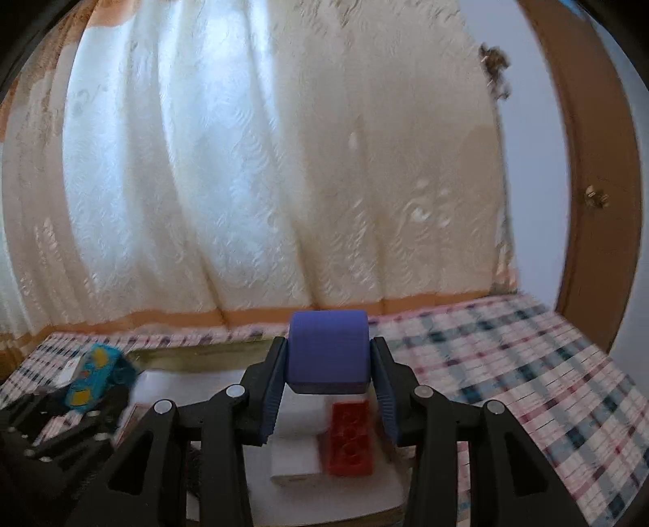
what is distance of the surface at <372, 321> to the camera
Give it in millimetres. Around 361 mm.
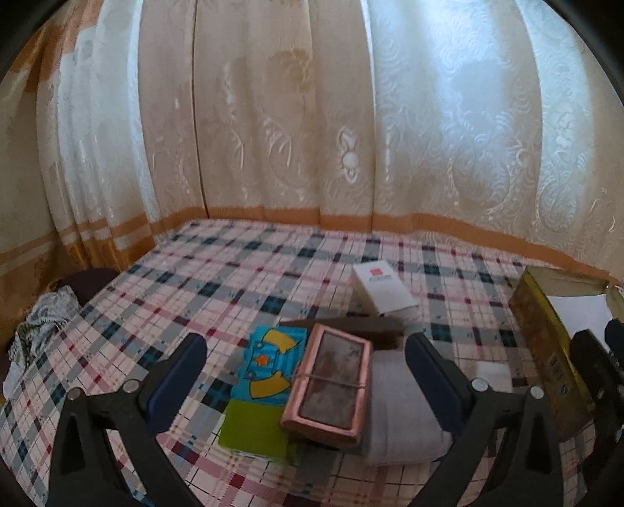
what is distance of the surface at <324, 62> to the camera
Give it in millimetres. Around 228 mm.
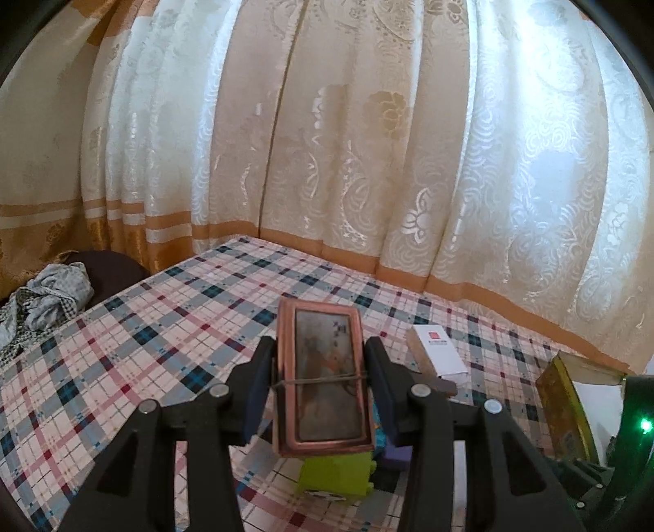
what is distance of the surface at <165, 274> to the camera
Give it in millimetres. Around 311 mm.
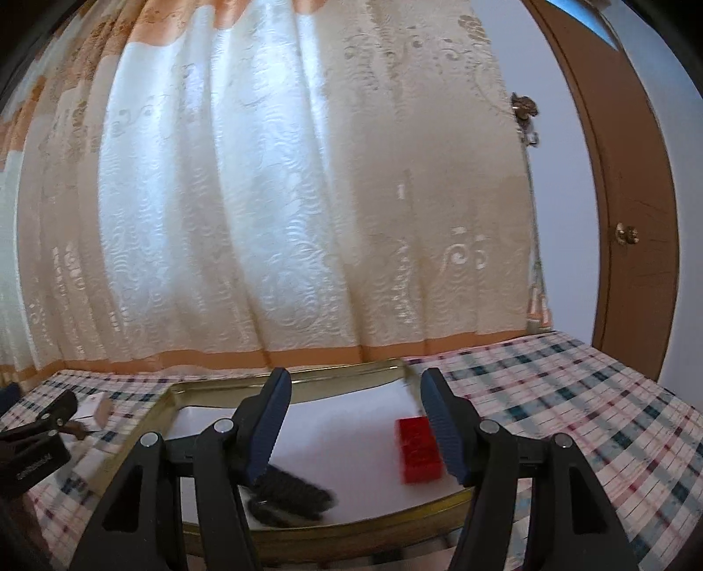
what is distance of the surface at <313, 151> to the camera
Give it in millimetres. Around 320 mm.
